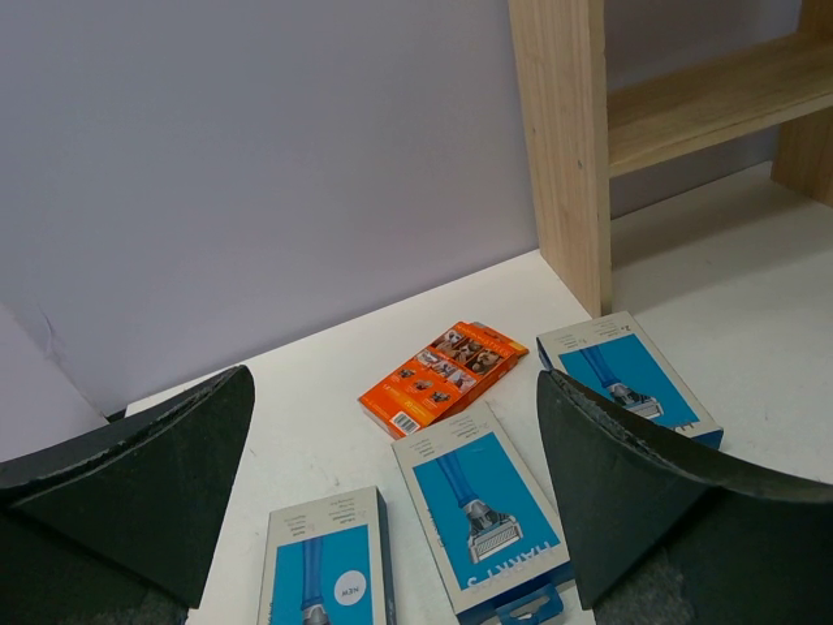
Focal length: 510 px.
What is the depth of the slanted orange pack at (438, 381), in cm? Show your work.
Real size: about 18.8 cm
Opposite edges: (381, 426), (500, 335)
Size in pixels = sqrt((500 - 381)^2 + (426 - 335)^2) = 150 px
Depth = focal length * real size / size in pixels = 510 * 18.8 / 150 = 63.9 cm
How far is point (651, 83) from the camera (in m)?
0.654
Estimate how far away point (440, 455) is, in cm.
51.2
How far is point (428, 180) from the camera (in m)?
0.697
